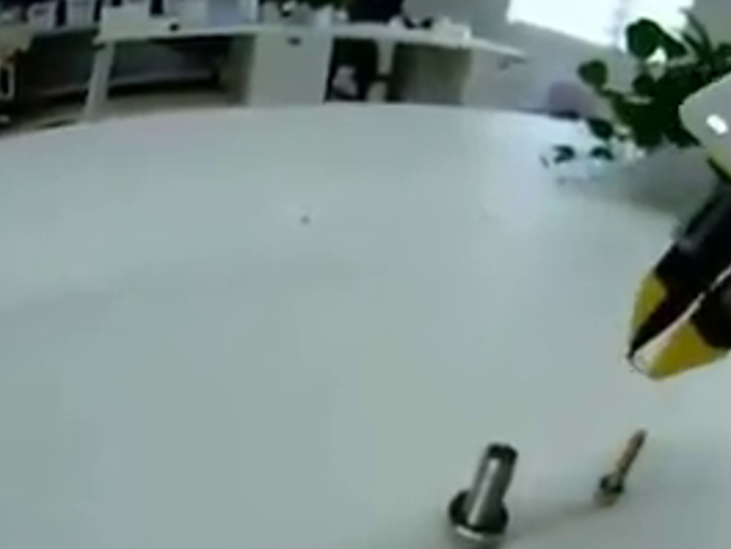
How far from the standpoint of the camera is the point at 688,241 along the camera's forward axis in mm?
278

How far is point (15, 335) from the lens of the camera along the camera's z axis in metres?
0.440

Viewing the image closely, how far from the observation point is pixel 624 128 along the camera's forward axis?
897 millimetres

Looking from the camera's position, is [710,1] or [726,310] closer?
[726,310]

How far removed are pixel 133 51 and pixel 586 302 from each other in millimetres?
5315

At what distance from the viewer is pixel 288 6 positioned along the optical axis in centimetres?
345.4

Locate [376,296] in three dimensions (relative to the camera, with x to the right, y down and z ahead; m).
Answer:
(0.010, 0.020, 0.528)

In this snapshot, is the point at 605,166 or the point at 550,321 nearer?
the point at 550,321

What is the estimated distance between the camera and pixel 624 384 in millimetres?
451

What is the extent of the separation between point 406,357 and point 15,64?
5586 millimetres

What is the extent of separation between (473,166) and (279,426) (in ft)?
2.121

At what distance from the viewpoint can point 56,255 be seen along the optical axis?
56.2 cm

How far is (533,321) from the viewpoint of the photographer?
519mm

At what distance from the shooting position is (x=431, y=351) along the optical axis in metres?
0.462

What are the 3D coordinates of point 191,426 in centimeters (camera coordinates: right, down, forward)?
(-11.6, 9.4, 36.6)

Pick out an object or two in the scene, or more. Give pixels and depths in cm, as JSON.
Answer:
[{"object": "potted plant", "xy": [657, 78], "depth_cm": 91.6}, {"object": "smaller bolt", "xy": [622, 467], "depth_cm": 34.2}, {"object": "wide white tabletop", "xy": [166, 390], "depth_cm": 39.4}, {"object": "threaded stud", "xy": [484, 492], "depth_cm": 28.3}]

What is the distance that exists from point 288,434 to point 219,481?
5.8 cm

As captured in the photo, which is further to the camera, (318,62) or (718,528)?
(318,62)
